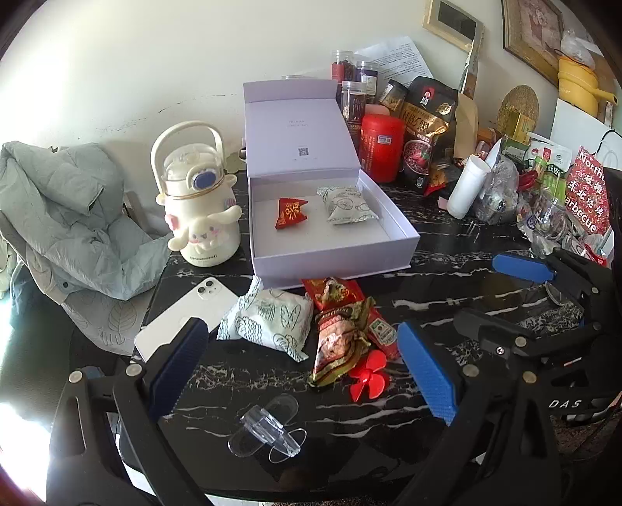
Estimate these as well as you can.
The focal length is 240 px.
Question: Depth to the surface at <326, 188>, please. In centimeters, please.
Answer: about 41.5 centimeters

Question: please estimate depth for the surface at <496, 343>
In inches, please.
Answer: about 3.5 inches

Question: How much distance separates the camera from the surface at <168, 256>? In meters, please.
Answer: about 0.666 meters

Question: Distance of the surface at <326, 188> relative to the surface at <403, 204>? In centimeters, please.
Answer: about 17.9 centimeters

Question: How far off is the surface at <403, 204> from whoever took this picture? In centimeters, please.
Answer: about 47.0 centimeters

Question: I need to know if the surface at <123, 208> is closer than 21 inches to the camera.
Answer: no

